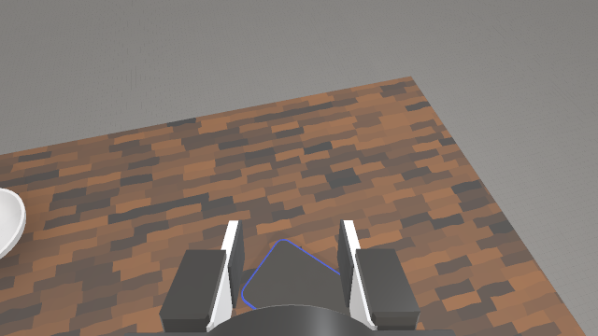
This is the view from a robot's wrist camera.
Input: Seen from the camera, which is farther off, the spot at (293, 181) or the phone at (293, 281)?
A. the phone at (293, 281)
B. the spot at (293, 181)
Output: B. the spot at (293, 181)
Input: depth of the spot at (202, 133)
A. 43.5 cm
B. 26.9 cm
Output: A. 43.5 cm
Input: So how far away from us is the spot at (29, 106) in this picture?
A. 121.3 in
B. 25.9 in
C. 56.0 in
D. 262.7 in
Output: C. 56.0 in
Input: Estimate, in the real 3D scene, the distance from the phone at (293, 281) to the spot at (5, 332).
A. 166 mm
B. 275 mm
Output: B. 275 mm
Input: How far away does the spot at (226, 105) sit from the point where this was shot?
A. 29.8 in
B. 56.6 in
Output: B. 56.6 in
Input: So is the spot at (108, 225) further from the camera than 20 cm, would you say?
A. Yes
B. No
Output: A. Yes
